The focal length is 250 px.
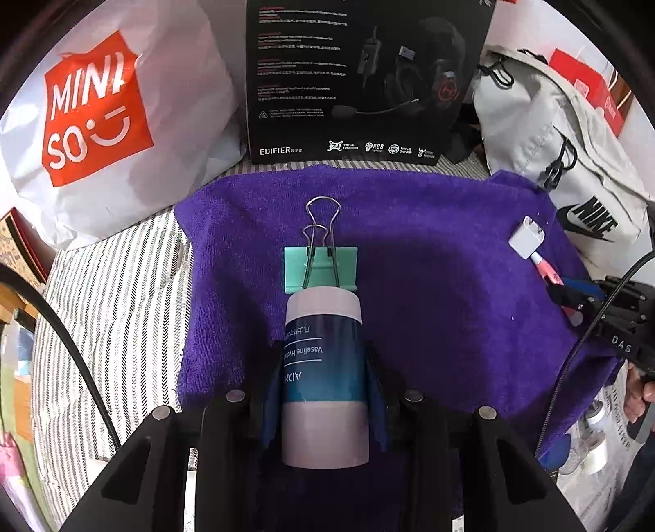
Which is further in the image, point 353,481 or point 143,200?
point 143,200

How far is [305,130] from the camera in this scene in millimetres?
193

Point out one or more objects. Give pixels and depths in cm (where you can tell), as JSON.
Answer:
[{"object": "blue-labelled tube", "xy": [324, 368], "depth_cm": 8.9}, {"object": "black headset box", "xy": [360, 82], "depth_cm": 15.7}, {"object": "white shopping bag", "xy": [102, 123]}]

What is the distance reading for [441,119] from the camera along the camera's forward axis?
0.20 m

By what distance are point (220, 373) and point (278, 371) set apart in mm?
24

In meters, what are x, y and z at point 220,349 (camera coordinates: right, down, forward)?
(-0.042, 0.027, 0.095)

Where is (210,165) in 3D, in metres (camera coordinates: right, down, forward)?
(-0.097, -0.103, 0.182)

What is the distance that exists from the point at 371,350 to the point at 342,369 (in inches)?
0.74

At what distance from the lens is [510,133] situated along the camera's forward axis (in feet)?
0.61

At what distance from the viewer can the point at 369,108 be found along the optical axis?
180 millimetres

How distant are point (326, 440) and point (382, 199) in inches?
6.22

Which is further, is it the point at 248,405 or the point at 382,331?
the point at 382,331

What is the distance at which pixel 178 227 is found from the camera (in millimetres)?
171

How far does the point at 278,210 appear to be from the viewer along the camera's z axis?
0.16 meters

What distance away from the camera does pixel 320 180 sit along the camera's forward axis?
15.6cm

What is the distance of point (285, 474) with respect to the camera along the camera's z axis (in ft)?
0.29

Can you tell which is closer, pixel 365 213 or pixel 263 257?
pixel 263 257

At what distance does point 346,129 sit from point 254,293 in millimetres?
175
